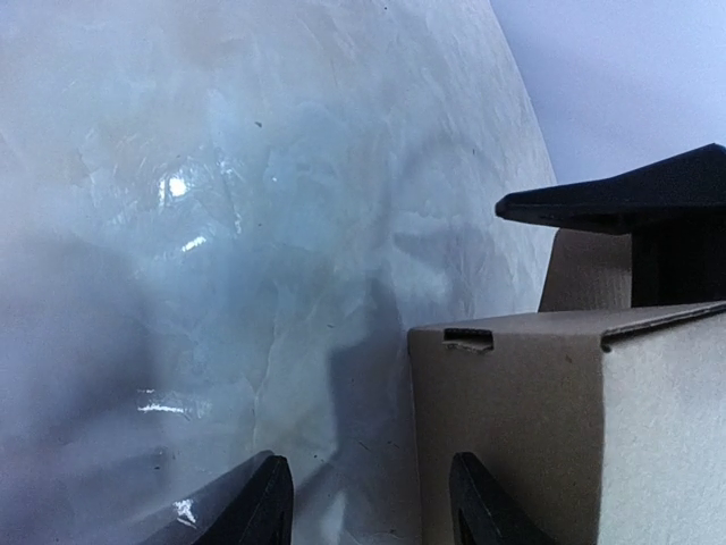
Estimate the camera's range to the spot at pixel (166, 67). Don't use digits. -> Nine centimetres.
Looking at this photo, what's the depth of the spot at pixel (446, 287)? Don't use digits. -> Eighteen centimetres.
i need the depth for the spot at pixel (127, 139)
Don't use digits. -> Eight centimetres.
